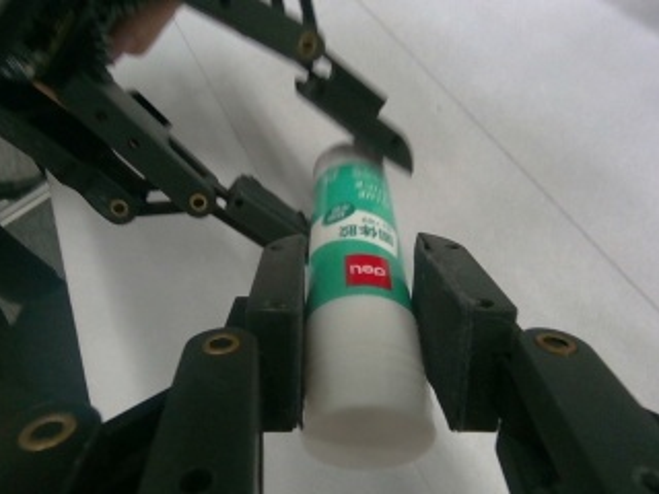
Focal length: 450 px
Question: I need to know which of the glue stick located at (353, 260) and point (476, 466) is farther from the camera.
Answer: Point (476, 466)

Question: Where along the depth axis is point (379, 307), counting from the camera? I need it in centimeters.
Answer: About 8.8 cm

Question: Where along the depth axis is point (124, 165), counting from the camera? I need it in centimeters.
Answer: About 13.1 cm

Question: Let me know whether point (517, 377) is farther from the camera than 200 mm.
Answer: Nope

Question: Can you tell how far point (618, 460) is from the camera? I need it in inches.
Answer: About 1.9 in

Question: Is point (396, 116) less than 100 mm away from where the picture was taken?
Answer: Nope

